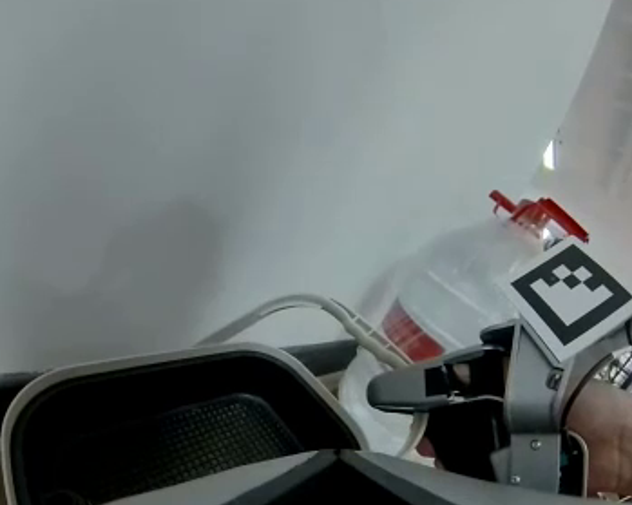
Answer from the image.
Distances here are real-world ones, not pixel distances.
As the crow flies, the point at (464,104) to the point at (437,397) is 48.5 centimetres.
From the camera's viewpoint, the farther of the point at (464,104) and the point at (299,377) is the point at (464,104).
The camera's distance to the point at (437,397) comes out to 14.5 centimetres.
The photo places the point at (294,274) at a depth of 39.8 centimetres.
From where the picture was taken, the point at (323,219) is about 38.2 centimetres away.
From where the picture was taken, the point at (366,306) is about 56.1 centimetres away.
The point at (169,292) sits 29.2 centimetres from the camera.
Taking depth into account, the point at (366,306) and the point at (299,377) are 32.5 centimetres apart.
